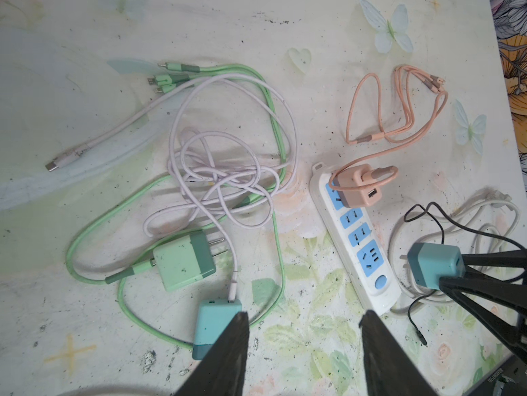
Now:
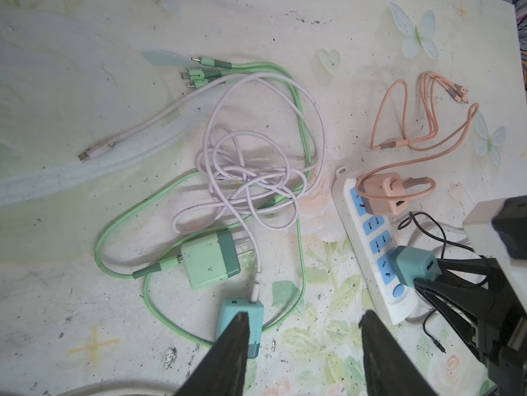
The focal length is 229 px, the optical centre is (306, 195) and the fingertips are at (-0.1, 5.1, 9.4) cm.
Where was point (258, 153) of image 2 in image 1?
[230, 153]
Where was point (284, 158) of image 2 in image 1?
[253, 156]
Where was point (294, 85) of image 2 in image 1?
[263, 85]
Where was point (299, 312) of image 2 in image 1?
[281, 308]
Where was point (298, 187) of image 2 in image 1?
[273, 185]
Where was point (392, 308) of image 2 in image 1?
[375, 299]
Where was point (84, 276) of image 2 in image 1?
[56, 284]
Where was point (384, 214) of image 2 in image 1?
[360, 206]
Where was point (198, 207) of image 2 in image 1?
[169, 210]
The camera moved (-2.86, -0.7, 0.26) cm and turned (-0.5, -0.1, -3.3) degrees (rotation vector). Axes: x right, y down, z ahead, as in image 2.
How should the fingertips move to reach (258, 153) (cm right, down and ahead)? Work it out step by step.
Same point in image 1: (230, 153)
Lens distortion: small
Without the rotation = (230, 153) rotated by (0.5, 0.1, 3.3) degrees = (233, 147)
Parallax in x = 233 - 258 = -25 px
Pixels from centre = 233 - 306 = -73 px
Depth = (focal length × move right - pixels from centre × move ahead) / parallax = (229 × (-2.86) - (-73) × 0.26) / (-25) = (-654.94 - (-18.98)) / (-25) = -635.96 / (-25) = 25.4 cm
Right of the camera ≈ -5.3 cm
Down from the camera ≈ -4.4 cm
From the fingertips = (right, down, depth) - fingertips = (-5.3, -4.4, 25.4) - (-0.1, 5.1, 9.4) = (-5.2, -9.5, 16.0) cm
Would closing now pinch that exact spot? no
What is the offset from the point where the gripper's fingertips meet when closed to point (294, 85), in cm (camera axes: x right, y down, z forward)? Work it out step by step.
Same point in image 1: (263, 85)
Lens distortion: small
Without the rotation = (263, 85) rotated by (0.5, 0.1, 3.3) degrees = (270, 80)
Parallax in x = 270 - 294 = -24 px
Pixels from centre = 270 - 306 = -36 px
Depth = (focal length × move right - pixels from centre × move ahead) / parallax = (229 × (-2.86) - (-36) × 0.26) / (-24) = (-654.94 - (-9.36)) / (-24) = -645.58 / (-24) = 26.9 cm
Right of the camera ≈ -1.4 cm
Down from the camera ≈ -12.1 cm
From the fingertips = (right, down, depth) - fingertips = (-1.4, -12.1, 26.9) - (-0.1, 5.1, 9.4) = (-1.3, -17.2, 17.5) cm
Would closing now pinch that exact spot? no
